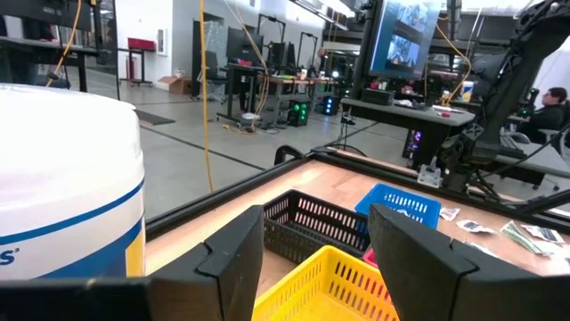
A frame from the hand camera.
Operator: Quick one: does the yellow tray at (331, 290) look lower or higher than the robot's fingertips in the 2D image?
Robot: In the 2D image, the yellow tray at (331, 290) appears lower than the robot's fingertips.
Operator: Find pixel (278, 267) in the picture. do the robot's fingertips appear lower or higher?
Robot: In the picture, the robot's fingertips appear higher than pixel (278, 267).
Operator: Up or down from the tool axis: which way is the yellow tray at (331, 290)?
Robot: The gripper should go down.
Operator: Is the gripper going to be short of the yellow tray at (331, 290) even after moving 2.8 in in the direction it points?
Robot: yes
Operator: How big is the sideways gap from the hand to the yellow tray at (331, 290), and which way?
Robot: Probably 3.9 cm to the right.
